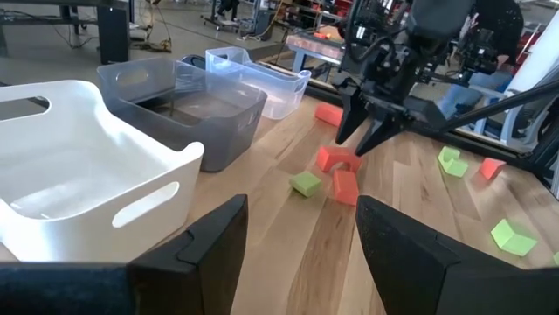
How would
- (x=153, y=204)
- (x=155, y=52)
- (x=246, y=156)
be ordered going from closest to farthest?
(x=153, y=204) → (x=246, y=156) → (x=155, y=52)

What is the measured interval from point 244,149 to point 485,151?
576mm

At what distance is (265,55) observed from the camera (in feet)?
13.122

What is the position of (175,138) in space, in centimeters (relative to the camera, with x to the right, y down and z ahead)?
(-13.0, -2.6, 34.8)

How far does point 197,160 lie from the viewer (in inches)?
9.44

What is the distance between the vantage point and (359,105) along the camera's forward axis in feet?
1.276

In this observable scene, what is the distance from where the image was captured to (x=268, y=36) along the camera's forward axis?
424.4 centimetres

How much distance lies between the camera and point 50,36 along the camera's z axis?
3.309 metres

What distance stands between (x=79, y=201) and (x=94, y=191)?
0.75 inches

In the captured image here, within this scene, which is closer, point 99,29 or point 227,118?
point 227,118

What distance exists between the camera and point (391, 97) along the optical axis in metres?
0.358

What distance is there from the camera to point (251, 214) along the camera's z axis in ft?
1.039

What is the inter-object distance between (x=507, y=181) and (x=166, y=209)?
0.635 m

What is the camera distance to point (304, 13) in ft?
12.918

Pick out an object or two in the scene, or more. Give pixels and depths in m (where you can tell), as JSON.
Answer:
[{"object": "translucent grey bin", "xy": [188, 109], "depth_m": 0.499}, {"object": "opaque white bin", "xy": [78, 175], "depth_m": 0.300}, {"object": "clear bin", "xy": [258, 75]}]

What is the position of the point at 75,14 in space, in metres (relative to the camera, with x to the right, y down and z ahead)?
(-2.367, -1.671, 3.212)

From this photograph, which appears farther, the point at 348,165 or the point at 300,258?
the point at 348,165

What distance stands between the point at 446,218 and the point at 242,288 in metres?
0.314
